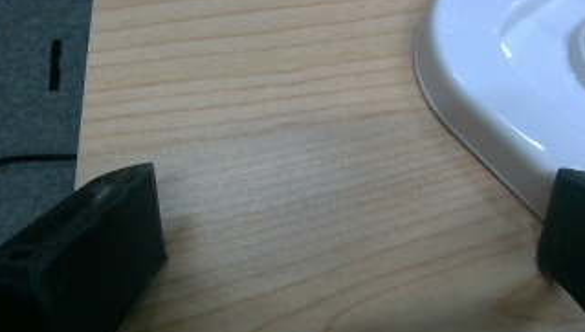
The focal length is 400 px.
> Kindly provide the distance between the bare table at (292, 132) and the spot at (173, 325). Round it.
6 centimeters
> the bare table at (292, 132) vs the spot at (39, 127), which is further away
the spot at (39, 127)
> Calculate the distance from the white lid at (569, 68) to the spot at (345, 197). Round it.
8 centimeters
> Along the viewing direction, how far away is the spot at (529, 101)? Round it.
10 centimeters
